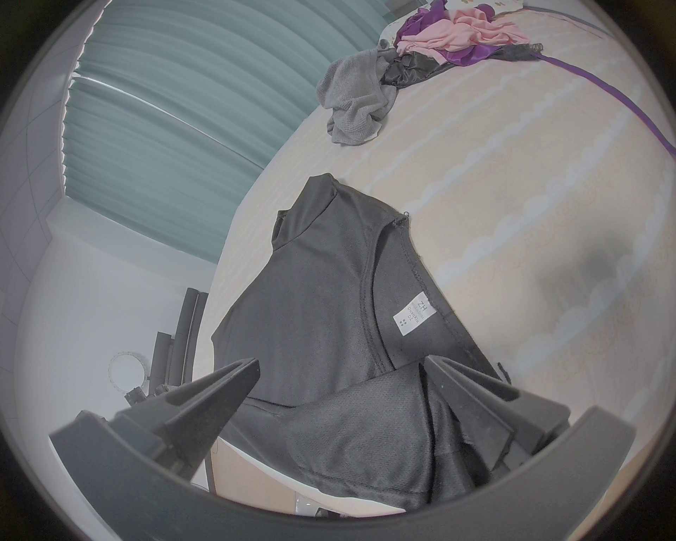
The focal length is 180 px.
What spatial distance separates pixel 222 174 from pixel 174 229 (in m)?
1.12

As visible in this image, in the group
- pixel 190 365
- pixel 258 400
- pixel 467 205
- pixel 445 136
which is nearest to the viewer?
pixel 467 205

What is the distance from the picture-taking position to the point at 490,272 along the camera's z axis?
10.1 centimetres

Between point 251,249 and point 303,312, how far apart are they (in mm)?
362

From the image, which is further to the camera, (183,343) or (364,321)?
(183,343)

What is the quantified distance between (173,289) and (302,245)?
255.0 centimetres

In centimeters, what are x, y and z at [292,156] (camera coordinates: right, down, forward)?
(-17.8, -44.6, 63.2)

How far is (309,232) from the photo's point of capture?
0.27 metres

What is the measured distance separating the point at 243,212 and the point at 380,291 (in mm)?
1023

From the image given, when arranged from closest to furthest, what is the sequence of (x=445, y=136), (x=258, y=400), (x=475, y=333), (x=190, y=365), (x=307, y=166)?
(x=475, y=333), (x=445, y=136), (x=258, y=400), (x=307, y=166), (x=190, y=365)

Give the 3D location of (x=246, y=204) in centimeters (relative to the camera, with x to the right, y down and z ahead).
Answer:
(-56.9, -41.4, 102.7)

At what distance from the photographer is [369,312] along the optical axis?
0.497 ft

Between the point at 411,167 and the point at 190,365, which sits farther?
the point at 190,365

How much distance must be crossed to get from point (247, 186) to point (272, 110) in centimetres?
75.2

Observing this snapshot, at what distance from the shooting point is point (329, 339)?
0.583ft

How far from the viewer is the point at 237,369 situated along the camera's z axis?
0.07m

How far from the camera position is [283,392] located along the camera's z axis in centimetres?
19.7

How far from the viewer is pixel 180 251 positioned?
2057 mm

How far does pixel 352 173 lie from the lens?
0.27 metres

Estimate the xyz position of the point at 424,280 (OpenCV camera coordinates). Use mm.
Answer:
(66, 8, 130)

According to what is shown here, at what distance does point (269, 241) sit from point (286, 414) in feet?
1.13

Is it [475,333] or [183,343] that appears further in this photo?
[183,343]

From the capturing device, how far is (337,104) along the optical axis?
24.1cm
